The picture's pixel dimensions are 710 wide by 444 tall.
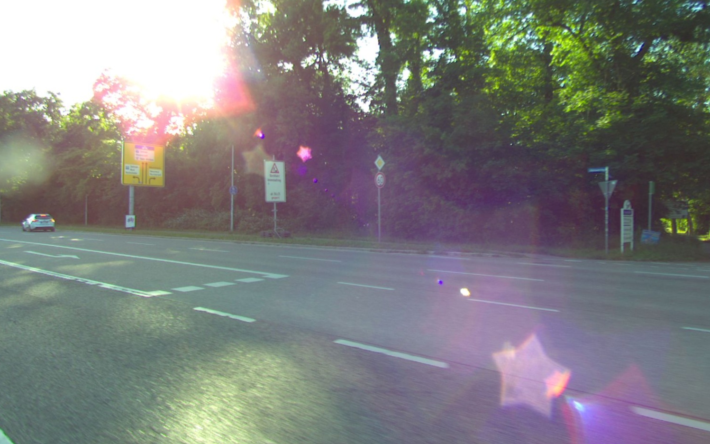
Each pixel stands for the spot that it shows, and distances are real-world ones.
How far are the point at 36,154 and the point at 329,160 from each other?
5000 cm

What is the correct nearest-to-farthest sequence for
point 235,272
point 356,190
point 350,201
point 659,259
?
1. point 235,272
2. point 659,259
3. point 350,201
4. point 356,190

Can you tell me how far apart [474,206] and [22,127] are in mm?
70314

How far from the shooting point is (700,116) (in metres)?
22.4

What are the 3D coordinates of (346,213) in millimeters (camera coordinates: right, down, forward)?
(-629, -595, 34036)

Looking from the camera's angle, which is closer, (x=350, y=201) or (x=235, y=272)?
(x=235, y=272)

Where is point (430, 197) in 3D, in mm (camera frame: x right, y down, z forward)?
(3568, -1165, 22568)

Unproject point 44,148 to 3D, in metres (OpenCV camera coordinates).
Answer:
(-40.93, -9.42, 61.42)

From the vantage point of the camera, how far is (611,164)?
20.2 meters

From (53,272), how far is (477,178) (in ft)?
55.2

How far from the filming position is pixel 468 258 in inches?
613

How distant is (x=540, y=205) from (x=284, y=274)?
14453 millimetres

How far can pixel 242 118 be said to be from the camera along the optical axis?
28.7 meters

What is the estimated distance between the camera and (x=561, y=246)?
66.9 feet

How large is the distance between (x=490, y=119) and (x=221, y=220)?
20882mm

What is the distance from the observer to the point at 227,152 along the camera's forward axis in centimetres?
3549

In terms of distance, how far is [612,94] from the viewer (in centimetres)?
2230

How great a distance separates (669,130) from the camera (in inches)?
843

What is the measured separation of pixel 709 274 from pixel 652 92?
1785 cm

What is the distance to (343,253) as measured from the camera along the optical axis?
18161 millimetres

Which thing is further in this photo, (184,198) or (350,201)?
(184,198)

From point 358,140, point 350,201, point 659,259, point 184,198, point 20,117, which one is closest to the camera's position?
point 659,259
